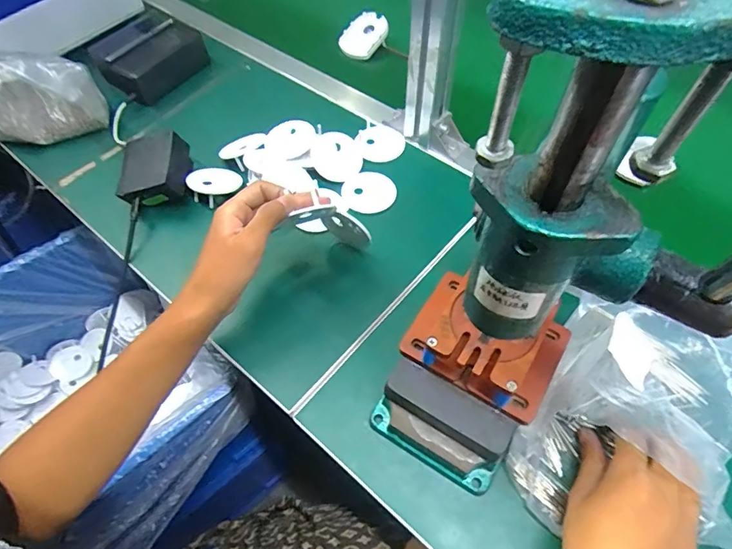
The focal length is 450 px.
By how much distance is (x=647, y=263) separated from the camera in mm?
200

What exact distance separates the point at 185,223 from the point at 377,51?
392 millimetres

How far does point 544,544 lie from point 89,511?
0.494 metres

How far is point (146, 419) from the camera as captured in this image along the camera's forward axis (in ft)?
1.317

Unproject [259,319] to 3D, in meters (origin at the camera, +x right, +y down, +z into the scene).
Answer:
(-0.112, 0.047, 0.477)

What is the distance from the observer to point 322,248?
500 mm

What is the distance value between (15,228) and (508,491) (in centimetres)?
105.6

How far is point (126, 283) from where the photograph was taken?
831mm

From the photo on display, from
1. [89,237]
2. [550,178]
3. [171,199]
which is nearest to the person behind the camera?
[550,178]

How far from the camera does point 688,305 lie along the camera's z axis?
0.201 m

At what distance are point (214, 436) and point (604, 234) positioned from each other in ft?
1.884

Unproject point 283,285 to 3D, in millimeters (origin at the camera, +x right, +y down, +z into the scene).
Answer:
(-87, 12, 485)

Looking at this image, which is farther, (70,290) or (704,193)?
(70,290)

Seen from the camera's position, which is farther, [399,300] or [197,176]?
[197,176]

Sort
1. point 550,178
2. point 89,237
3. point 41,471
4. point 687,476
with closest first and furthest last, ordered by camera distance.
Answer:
point 550,178, point 687,476, point 41,471, point 89,237

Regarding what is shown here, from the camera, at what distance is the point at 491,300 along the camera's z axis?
0.224m

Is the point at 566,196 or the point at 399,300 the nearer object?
the point at 566,196

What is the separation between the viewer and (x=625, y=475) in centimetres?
30.9

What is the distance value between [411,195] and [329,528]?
38.8 centimetres

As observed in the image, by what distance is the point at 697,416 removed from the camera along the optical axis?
0.389 m

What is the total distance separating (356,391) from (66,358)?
67.3 cm

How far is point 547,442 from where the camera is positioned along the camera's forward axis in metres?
0.382

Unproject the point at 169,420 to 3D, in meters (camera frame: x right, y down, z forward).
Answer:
(-0.241, 0.179, 0.558)
